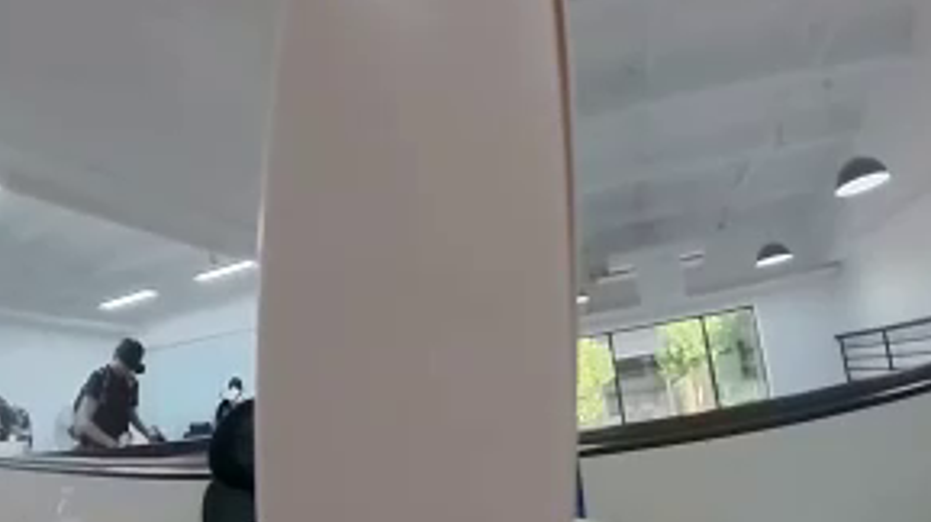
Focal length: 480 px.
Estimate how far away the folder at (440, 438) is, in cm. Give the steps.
Real span ≈ 4.6 cm
Edges: (259, 438), (575, 438)
Apparent span = 575 − 259 = 316 px
Depth = focal length × real span / apparent span = 480 × 4.6 / 316 = 7.0 cm
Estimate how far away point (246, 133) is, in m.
3.304
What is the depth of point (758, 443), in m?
0.622
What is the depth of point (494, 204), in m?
0.070
